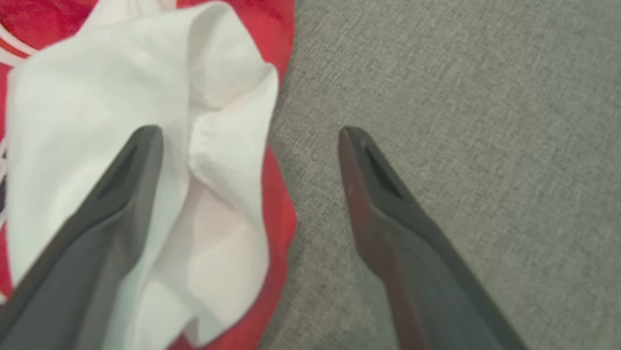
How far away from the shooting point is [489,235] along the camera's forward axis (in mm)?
151

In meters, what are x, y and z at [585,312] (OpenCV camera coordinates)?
(0.079, 0.039, 0.146)

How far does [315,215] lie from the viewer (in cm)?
15.1

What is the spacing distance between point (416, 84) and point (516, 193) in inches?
1.91

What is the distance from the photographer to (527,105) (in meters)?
0.17

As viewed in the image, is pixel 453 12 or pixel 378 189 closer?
pixel 378 189

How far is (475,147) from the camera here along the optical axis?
0.16 m

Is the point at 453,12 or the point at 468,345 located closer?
the point at 468,345

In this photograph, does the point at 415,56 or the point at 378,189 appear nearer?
the point at 378,189

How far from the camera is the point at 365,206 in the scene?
9.0cm

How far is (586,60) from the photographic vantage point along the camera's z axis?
17.4 centimetres

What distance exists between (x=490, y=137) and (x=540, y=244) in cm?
3.7

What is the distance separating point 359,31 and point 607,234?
105 millimetres

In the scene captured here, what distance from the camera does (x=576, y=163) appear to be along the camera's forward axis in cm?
16.1

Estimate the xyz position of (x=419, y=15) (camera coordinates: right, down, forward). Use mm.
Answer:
(43, -63, 176)

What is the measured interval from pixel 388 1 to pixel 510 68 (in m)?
0.05

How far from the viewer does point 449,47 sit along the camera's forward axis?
0.563 ft

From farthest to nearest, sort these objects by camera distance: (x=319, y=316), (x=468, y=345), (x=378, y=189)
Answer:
(x=319, y=316)
(x=378, y=189)
(x=468, y=345)

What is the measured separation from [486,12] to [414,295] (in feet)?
0.46

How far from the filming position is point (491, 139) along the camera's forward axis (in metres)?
0.16

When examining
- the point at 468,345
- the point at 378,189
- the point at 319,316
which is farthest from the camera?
the point at 319,316

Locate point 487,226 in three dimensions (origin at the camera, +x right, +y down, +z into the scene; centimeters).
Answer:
(5.5, 1.5, 15.1)

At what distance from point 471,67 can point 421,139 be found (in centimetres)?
3.6
